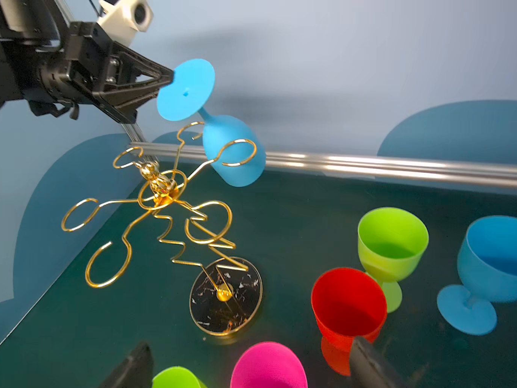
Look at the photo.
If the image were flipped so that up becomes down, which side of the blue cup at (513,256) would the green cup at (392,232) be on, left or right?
Left

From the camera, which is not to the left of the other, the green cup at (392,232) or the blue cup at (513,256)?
The blue cup

